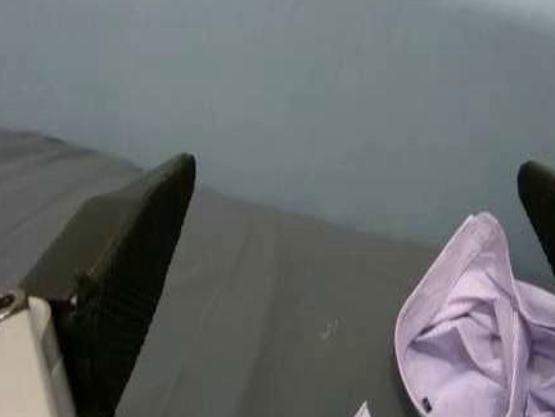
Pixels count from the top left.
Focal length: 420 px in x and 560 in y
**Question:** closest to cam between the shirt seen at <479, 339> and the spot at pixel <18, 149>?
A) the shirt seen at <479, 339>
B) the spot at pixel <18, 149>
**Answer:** A

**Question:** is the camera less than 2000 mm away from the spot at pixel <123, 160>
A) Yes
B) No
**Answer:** A

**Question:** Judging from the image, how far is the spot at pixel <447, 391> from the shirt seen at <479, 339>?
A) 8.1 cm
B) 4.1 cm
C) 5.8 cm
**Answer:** C

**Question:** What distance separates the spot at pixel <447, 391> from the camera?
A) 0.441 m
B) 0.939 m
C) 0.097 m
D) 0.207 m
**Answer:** A

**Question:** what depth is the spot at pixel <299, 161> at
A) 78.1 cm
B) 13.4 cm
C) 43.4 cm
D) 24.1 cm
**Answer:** A

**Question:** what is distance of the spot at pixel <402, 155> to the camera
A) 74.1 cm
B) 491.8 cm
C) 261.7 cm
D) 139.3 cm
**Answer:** A

